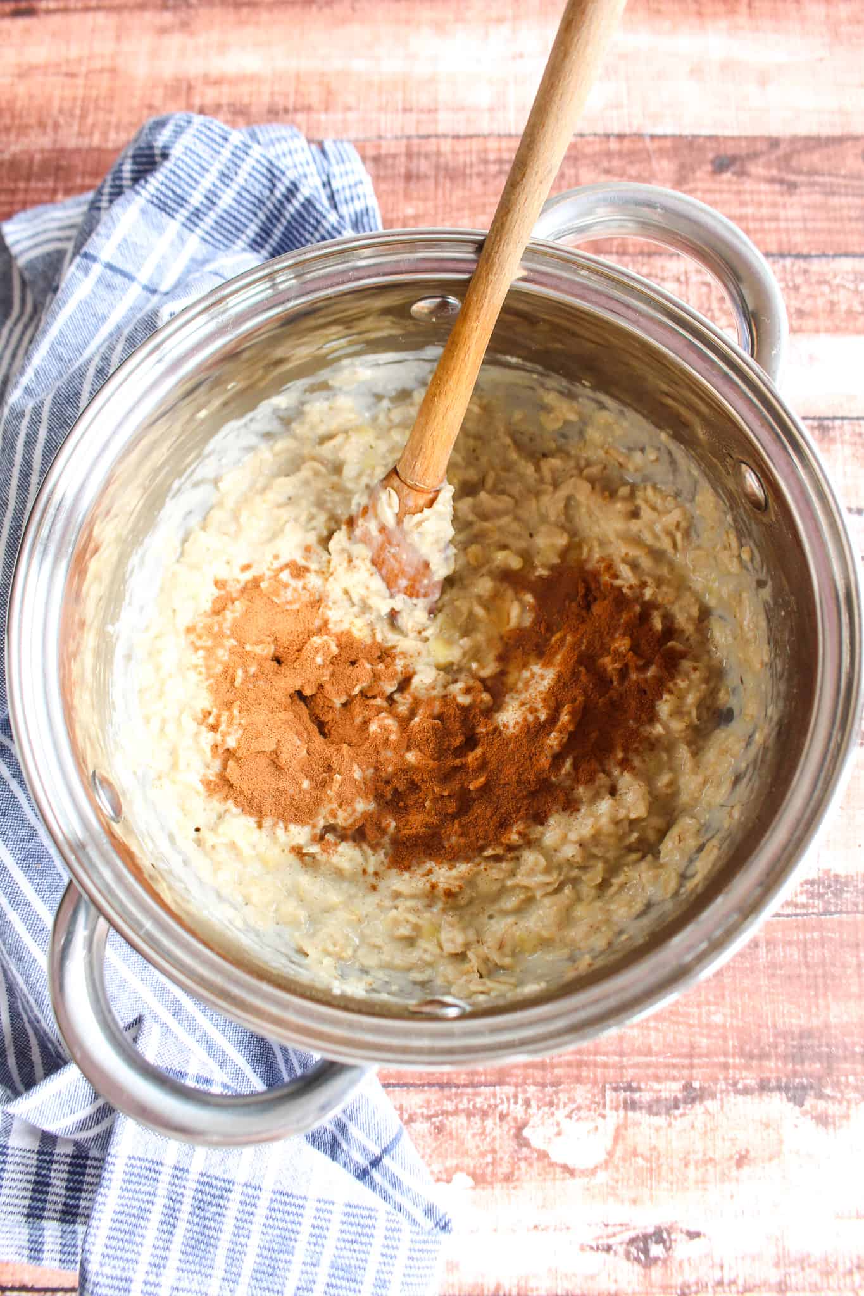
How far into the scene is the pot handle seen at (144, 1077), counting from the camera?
39 centimetres
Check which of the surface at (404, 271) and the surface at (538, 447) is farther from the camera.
the surface at (538, 447)
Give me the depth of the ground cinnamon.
46 centimetres
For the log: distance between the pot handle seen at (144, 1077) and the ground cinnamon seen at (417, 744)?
13 centimetres
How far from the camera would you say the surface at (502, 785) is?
45 centimetres
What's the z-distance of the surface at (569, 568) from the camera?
47 centimetres
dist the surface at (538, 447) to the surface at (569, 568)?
4 centimetres
